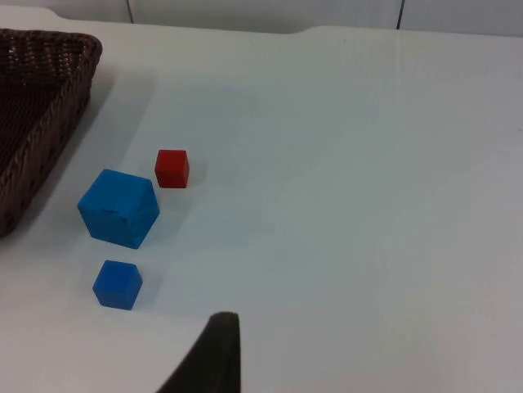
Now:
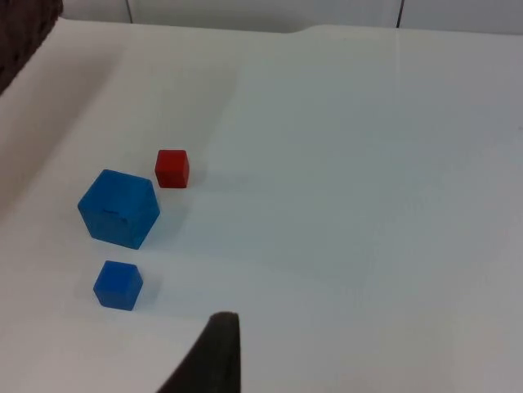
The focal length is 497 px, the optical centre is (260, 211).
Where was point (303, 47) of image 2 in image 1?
[303, 48]
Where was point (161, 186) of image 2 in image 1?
[161, 186]
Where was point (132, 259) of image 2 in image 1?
[132, 258]
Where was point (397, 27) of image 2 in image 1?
[397, 28]
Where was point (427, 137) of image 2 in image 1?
[427, 137]
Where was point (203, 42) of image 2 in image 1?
[203, 43]
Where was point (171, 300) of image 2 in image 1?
[170, 300]
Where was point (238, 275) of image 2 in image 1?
[237, 275]
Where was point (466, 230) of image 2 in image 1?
[465, 231]
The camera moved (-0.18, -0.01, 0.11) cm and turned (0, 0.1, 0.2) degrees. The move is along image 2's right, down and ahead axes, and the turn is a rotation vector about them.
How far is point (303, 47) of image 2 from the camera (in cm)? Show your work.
In image 1: (303, 48)
Lens distortion: small
Corrected for the turn = (303, 48) rotated by (0, -0.1, -0.2) degrees = (302, 48)
Shift in x = 302 - 303 = -1 px, too small to triangulate
Depth by eye ≈ 72.2 cm
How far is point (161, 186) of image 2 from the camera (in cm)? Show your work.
In image 1: (161, 186)
Lens distortion: small
Corrected for the turn = (161, 186) rotated by (0, -0.1, -0.2) degrees = (160, 186)
Shift in x = 160 - 161 = -1 px, too small to triangulate
Depth by eye ≈ 53.9 cm
